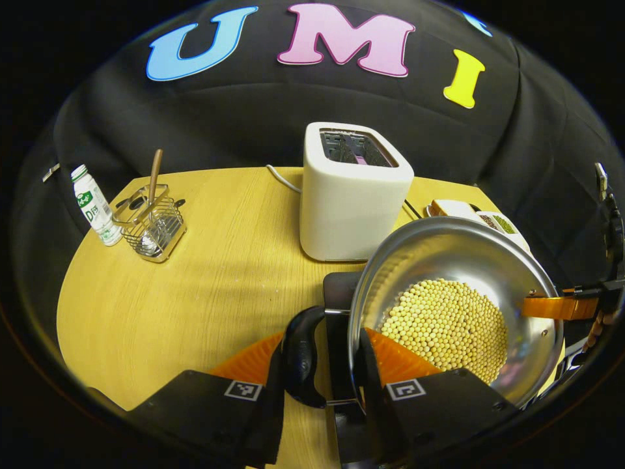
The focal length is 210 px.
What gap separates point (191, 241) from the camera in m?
0.333

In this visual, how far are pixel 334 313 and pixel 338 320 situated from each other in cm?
1.1

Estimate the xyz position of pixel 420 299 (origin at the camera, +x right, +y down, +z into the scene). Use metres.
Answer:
(0.114, 0.080, 0.195)

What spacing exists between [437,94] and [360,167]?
0.584 meters

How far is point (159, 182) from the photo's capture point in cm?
46.9

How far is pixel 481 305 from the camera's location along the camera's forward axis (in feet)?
0.602

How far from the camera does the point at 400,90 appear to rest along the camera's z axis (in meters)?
0.435

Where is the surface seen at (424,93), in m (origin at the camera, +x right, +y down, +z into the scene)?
(0.328, -0.498, 0.430)

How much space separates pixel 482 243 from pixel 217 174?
588 millimetres

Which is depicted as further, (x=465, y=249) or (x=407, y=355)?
(x=465, y=249)

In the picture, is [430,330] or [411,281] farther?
[411,281]

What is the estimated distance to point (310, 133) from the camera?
27.7 cm

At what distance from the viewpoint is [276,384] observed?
71 millimetres

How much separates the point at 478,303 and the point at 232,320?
1.045 ft

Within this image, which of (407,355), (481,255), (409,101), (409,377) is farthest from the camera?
(409,101)

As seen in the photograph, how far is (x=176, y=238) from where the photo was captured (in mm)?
317

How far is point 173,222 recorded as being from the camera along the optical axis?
309 millimetres
